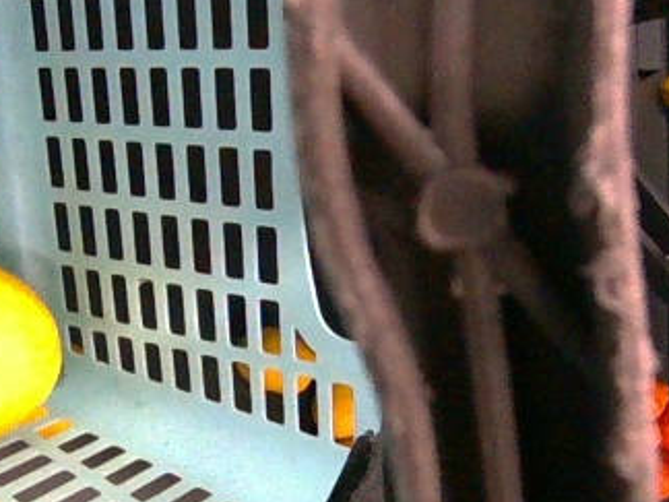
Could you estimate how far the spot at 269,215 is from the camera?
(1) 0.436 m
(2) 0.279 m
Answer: (2) 0.279 m
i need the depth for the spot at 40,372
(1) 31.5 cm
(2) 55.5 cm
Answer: (1) 31.5 cm
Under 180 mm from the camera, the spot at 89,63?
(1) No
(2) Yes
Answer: (1) No
